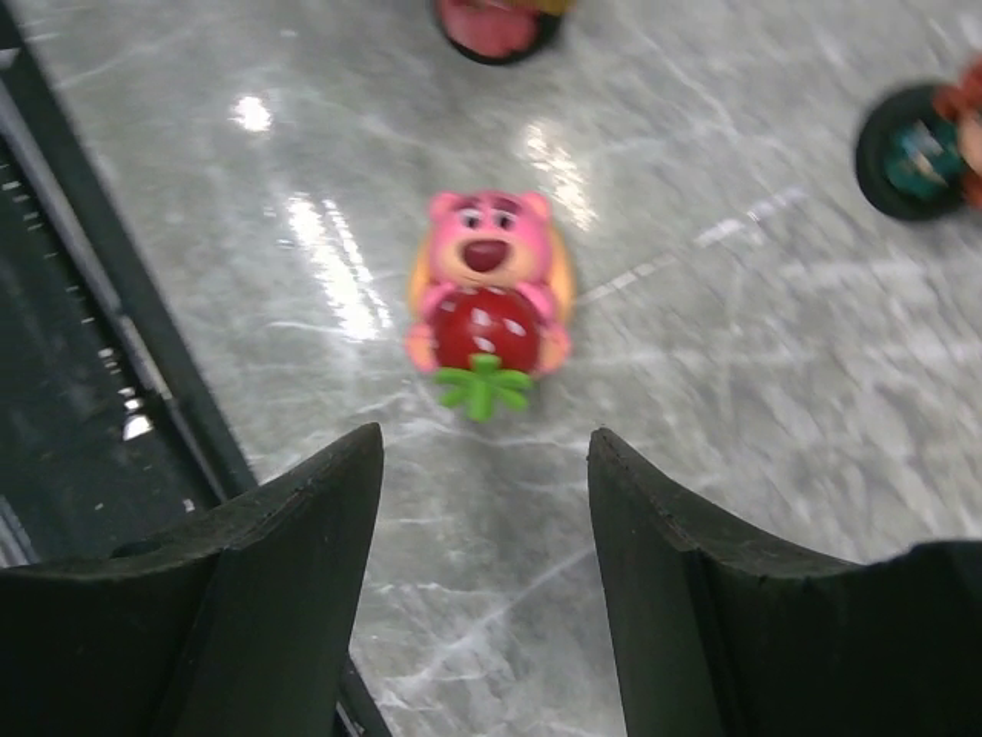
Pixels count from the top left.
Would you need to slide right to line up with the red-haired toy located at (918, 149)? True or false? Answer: true
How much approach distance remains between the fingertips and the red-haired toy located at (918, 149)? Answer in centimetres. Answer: The red-haired toy located at (918, 149) is 8.9 centimetres ahead.
